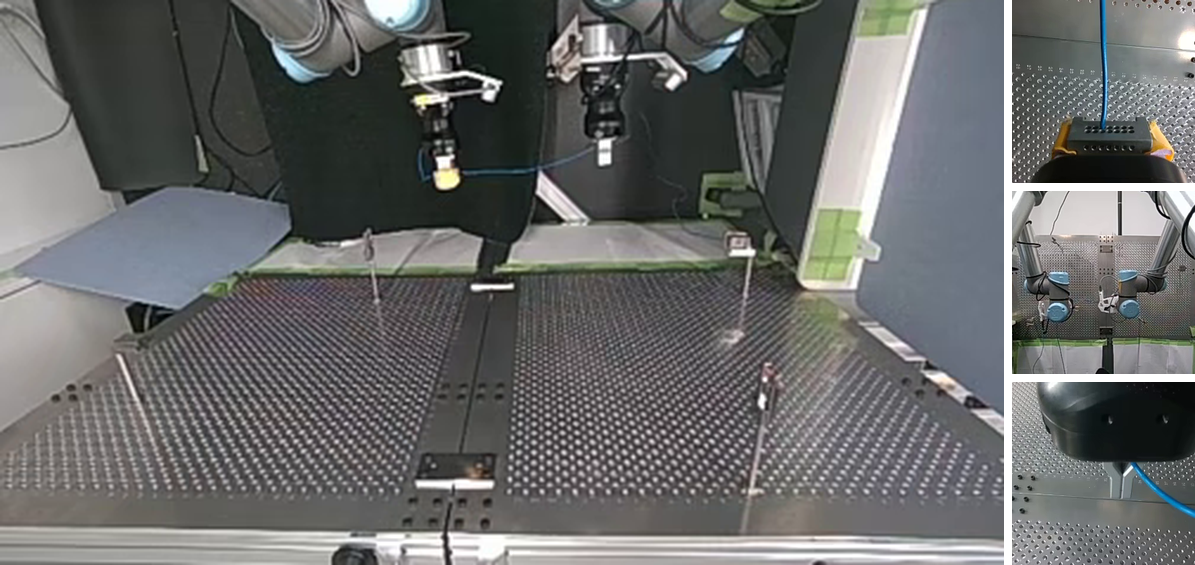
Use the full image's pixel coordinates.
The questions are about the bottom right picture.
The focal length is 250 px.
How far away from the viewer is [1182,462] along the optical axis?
621mm

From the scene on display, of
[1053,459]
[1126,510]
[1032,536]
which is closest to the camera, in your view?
[1032,536]

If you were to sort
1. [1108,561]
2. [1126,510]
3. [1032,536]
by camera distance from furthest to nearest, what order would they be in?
1. [1126,510]
2. [1032,536]
3. [1108,561]

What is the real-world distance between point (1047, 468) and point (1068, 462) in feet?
0.171

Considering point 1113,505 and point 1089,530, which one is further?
point 1113,505

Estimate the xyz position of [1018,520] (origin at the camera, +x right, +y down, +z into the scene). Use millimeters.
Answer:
(-170, 94, 501)

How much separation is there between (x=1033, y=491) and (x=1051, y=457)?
0.112 metres

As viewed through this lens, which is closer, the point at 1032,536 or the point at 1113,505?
the point at 1032,536

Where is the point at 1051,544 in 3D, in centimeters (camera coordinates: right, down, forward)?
(-9.8, 13.3, 46.7)

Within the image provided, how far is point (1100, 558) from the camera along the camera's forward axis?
451 mm

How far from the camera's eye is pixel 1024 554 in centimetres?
45.3

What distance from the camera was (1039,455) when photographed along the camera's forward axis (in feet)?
2.056

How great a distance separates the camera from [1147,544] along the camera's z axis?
47.2cm

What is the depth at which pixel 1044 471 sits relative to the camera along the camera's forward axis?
59.2 centimetres

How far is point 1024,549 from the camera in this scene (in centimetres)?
45.9

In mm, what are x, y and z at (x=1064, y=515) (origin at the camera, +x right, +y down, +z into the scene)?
(-79, 86, 510)

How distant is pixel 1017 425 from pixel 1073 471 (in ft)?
0.777

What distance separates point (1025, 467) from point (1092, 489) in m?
0.175

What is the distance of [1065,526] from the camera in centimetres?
49.3

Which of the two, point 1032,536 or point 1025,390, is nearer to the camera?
point 1032,536

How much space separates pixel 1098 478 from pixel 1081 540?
16.0 centimetres

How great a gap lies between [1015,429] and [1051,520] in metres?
0.317

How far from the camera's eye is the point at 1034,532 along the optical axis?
0.485 metres
